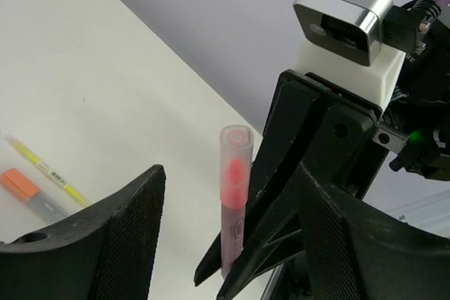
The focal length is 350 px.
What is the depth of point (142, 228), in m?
0.108
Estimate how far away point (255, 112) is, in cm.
85.0
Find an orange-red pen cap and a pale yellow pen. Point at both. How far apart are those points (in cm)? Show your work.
Orange-red pen cap: at (13, 179), depth ≈ 41.8 cm
Pale yellow pen: at (15, 143), depth ≈ 46.2 cm
Difference in the image plane ≈ 4.9 cm
Depth difference = 46.2 - 41.8 = 4.4 cm
Distance = √(difference in the image plane² + depth difference²) = √(4.9² + 4.4²) = 6.6 cm
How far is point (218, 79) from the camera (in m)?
0.859
